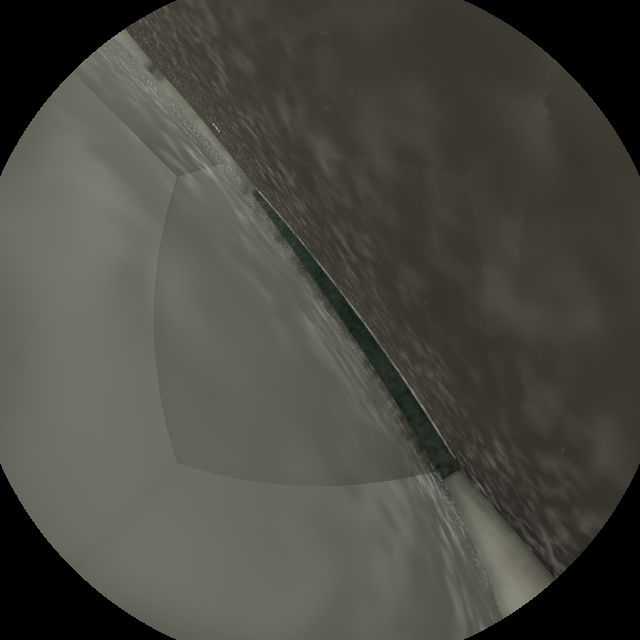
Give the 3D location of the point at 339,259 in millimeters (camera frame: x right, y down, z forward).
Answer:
(49, -151, 513)

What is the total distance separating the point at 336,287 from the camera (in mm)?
1446

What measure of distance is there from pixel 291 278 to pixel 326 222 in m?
0.156

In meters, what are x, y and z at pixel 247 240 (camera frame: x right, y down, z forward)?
(-0.058, -0.064, 0.155)

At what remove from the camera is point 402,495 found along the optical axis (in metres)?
0.083

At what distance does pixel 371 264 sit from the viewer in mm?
280

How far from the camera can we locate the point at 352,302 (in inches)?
40.65

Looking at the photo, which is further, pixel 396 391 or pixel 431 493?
pixel 396 391

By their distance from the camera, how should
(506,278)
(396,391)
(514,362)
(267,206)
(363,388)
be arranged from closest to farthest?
1. (506,278)
2. (514,362)
3. (363,388)
4. (396,391)
5. (267,206)

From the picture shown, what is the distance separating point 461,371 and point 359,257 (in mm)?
219

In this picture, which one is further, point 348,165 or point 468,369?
point 468,369

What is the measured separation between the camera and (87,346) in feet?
0.048

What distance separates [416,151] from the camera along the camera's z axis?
6.8 cm

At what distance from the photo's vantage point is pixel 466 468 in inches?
19.46

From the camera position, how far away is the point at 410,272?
0.577ft

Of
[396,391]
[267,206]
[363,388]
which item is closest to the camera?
[363,388]

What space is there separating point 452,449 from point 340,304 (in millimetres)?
1059

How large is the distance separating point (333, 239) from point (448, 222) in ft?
1.118

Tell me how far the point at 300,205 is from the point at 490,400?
0.523 metres

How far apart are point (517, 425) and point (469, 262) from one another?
0.146 meters

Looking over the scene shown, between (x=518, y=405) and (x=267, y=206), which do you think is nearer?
(x=518, y=405)

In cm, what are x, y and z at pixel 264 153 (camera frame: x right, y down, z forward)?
(-12.2, -36.6, 35.3)

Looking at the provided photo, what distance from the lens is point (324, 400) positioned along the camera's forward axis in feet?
0.283
